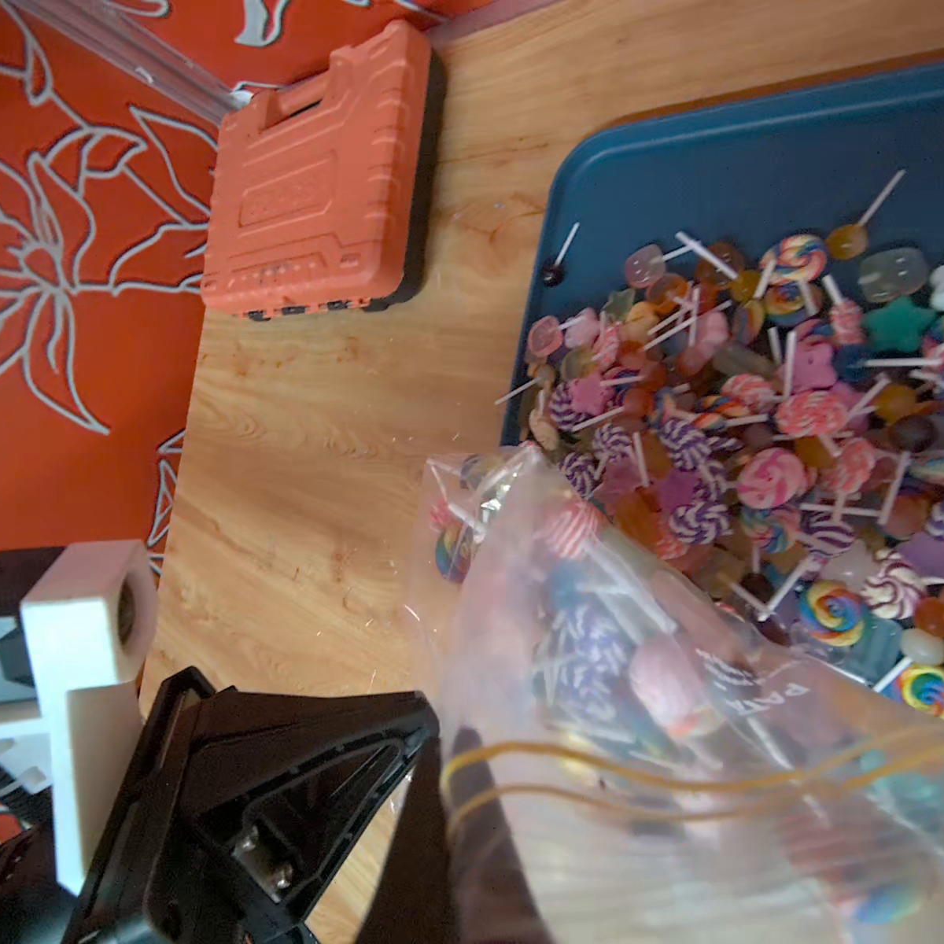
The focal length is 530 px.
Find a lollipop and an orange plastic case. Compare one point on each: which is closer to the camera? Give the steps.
Lollipop: at (832, 611), depth ~ 23.4 cm
Orange plastic case: at (329, 149), depth ~ 43.1 cm
Depths: 23.4 < 43.1
Answer: lollipop
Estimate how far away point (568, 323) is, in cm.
32.7
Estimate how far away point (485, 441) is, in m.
0.381
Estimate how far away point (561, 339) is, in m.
0.330
